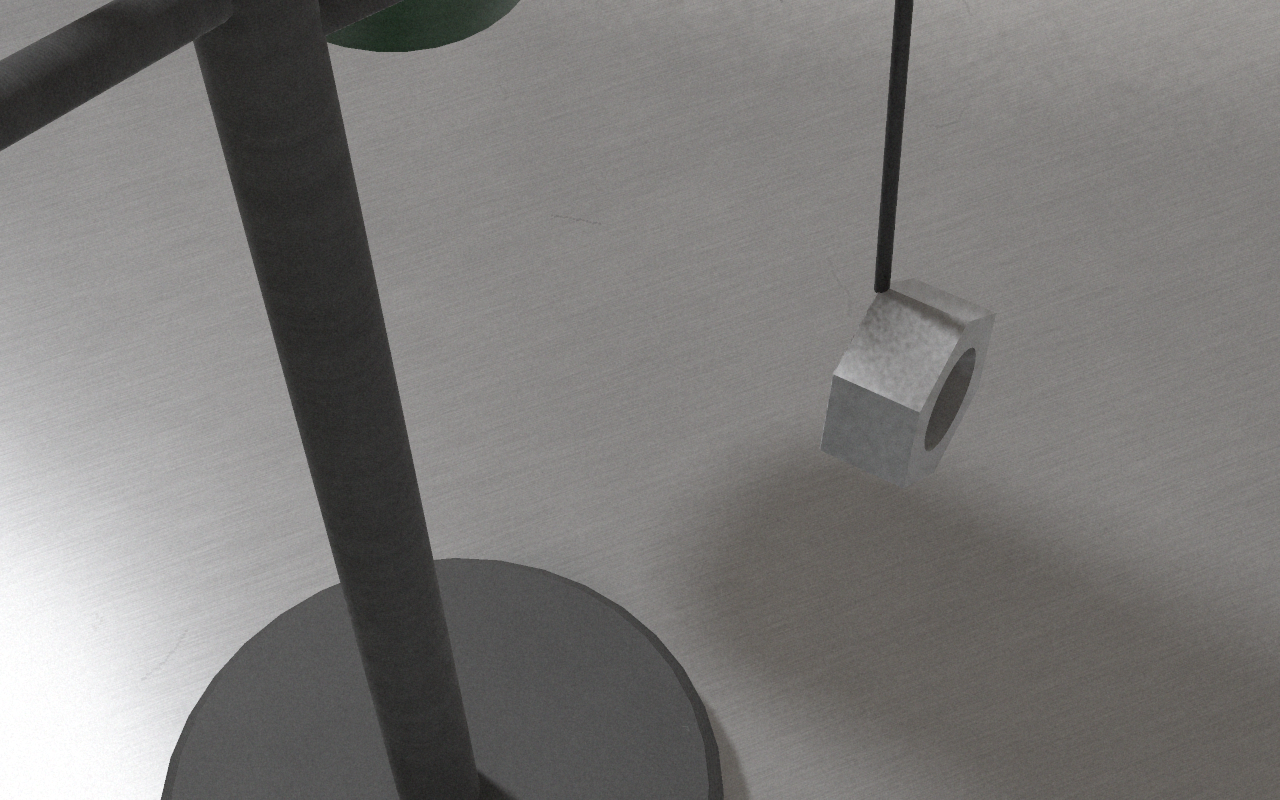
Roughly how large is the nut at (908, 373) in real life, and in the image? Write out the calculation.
Physical size: about 3.5 cm
Edge pixels: (864, 470), (946, 292)
Apparent size = sqrt((946 - 864)^2 + (470 - 292)^2) = 196 px
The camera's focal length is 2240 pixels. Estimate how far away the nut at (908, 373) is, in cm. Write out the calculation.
Distance from the camera = focal length * physical size / apparent size = 2240 * 3.5 / 196 = 40.0 cm
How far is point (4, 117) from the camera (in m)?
0.245
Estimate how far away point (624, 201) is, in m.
0.577
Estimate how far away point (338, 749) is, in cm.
47.0
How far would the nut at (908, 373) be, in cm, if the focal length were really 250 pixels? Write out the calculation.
Distance from the camera = focal length * physical size / apparent size = 250 * 3.5 / 196 = 4.5 cm
